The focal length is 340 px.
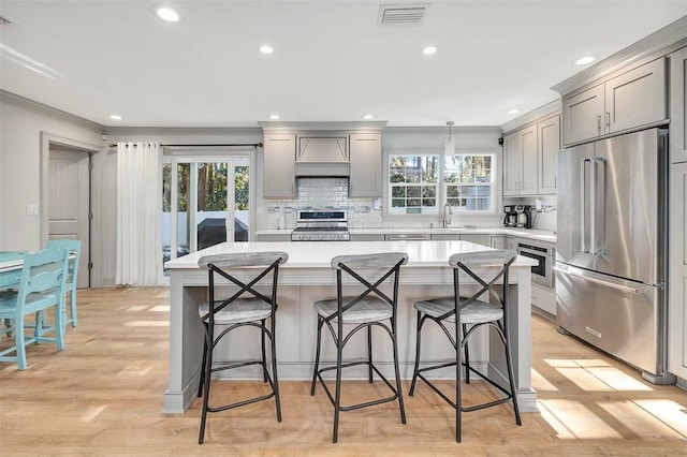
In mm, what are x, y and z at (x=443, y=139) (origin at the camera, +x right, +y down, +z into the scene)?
(1556, -1373, 5301)

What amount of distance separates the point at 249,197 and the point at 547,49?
4.15 m

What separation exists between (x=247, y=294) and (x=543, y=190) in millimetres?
3820

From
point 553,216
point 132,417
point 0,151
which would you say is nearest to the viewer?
point 132,417

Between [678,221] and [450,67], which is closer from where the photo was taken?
[678,221]

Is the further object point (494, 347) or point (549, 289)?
point (549, 289)

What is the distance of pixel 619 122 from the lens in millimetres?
2732

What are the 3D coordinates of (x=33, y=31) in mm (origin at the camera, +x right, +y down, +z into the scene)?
(-2194, -1396, 2422)

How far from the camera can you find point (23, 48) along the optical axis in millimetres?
2678

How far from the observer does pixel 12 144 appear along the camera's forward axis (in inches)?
150

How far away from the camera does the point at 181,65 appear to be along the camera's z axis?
299 centimetres

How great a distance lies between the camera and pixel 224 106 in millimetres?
4164

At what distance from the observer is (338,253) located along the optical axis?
233cm

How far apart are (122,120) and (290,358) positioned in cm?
447

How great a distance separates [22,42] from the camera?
258 cm

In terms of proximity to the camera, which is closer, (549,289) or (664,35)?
(664,35)

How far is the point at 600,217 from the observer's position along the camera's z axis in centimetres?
278

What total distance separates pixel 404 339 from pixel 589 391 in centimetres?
128

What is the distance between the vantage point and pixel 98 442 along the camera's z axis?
5.84ft

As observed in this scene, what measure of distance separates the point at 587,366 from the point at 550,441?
1228 mm

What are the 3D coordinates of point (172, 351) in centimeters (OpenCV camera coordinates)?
(-101, 73, 203)

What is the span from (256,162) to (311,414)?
409 centimetres

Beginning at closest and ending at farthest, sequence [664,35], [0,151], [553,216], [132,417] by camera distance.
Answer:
[132,417] → [664,35] → [0,151] → [553,216]
